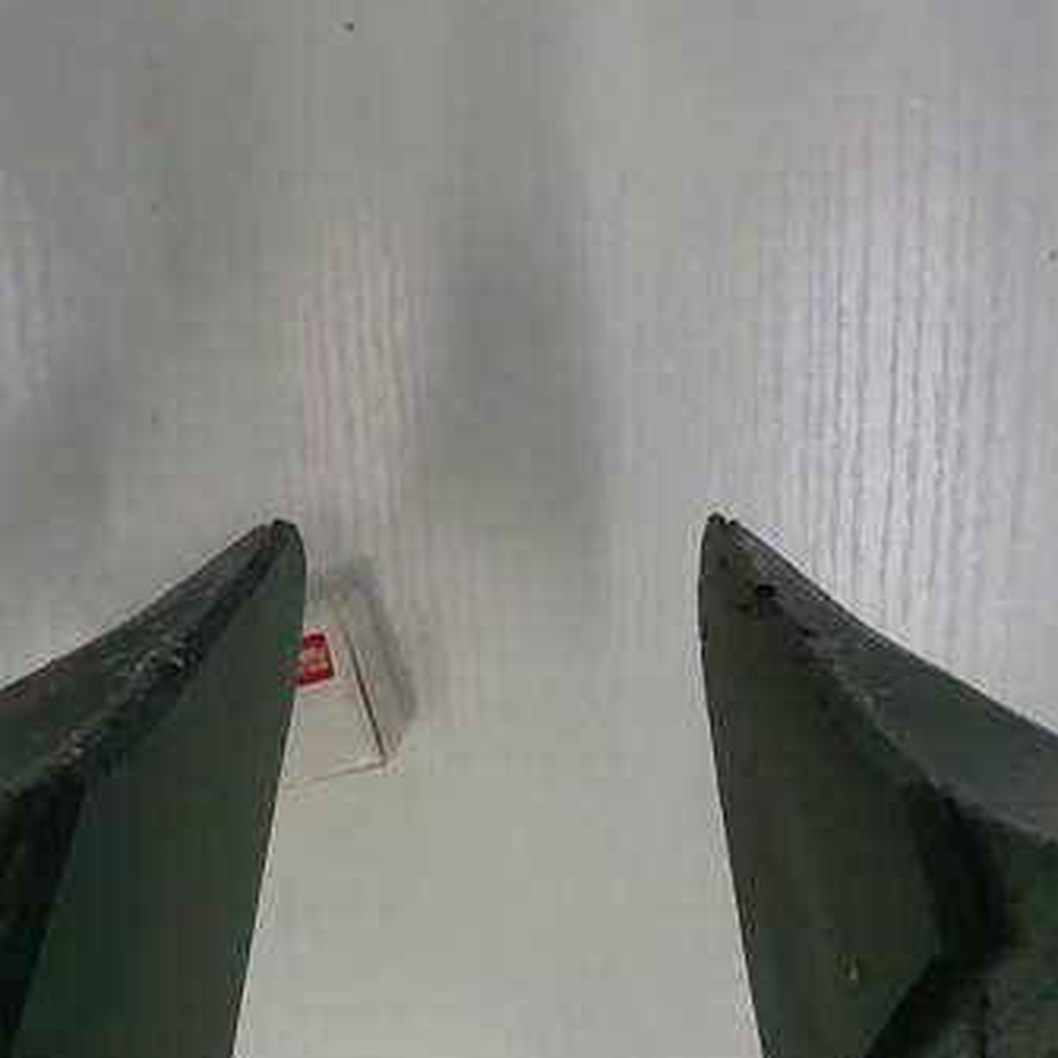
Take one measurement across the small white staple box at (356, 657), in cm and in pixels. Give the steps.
Physical span ≈ 3.4 cm
Edges: (340, 773), (366, 588)
Apparent span = √((366 − 340)² + (773 − 588)²) = 187 px
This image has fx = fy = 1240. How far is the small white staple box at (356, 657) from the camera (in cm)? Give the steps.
Distance from the camera = focal length × physical span ÷ apparent span = 1240 × 3.4 ÷ 187 = 22.5 cm
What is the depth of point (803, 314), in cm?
22.4
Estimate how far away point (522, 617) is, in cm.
23.4
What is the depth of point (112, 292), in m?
0.229
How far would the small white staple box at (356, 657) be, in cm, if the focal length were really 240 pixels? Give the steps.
Distance from the camera = focal length × physical span ÷ apparent span = 240 × 3.4 ÷ 187 = 4.4 cm
